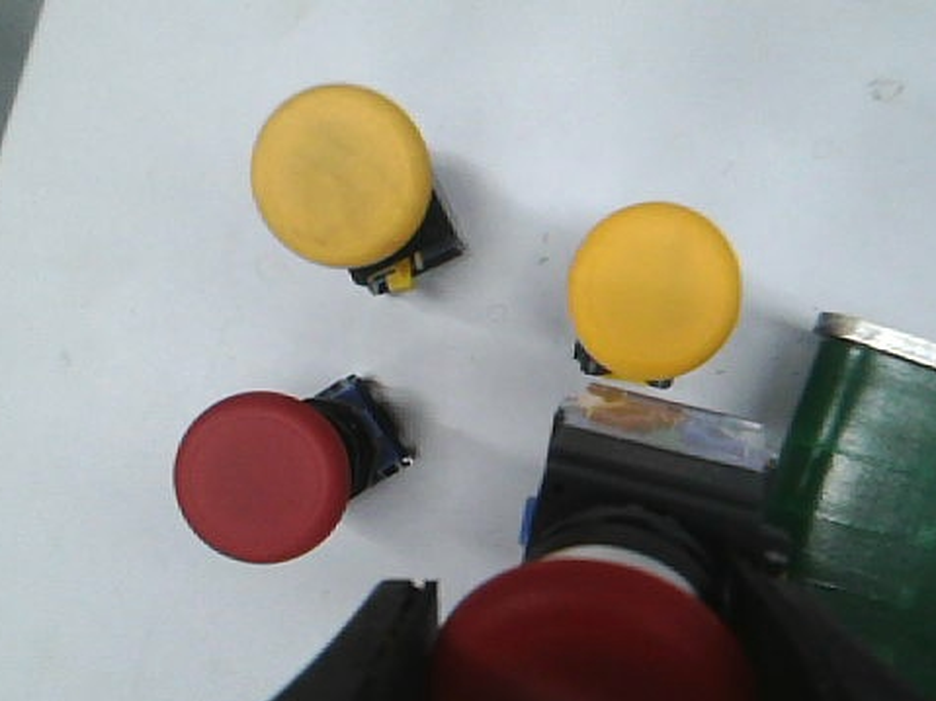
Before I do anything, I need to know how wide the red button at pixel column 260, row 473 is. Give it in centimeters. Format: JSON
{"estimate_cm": 3.8}
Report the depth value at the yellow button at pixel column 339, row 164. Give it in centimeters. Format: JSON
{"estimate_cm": 20.6}
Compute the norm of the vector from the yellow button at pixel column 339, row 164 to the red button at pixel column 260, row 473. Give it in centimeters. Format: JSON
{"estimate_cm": 6.9}
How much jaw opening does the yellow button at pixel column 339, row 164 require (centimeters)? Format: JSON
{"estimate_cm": 3.8}
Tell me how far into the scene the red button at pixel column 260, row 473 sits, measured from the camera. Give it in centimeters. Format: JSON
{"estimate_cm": 21.3}
